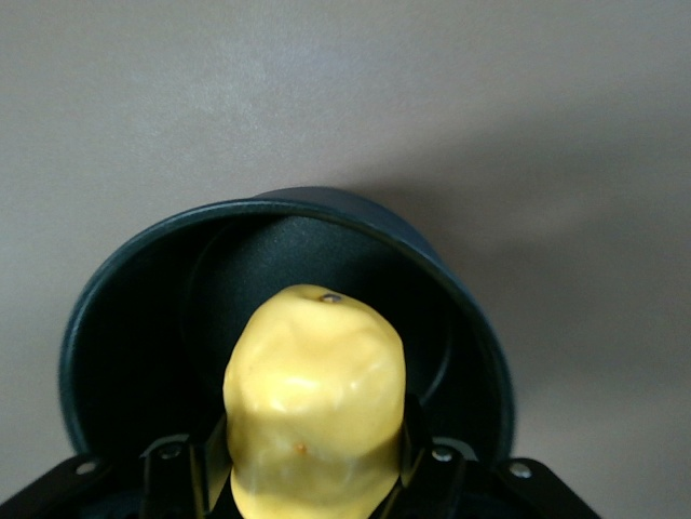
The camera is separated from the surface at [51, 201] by 9 inches.
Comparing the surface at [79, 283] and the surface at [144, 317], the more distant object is the surface at [79, 283].
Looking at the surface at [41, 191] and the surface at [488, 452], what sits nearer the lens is the surface at [488, 452].
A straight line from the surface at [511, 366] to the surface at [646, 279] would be 3 inches long.
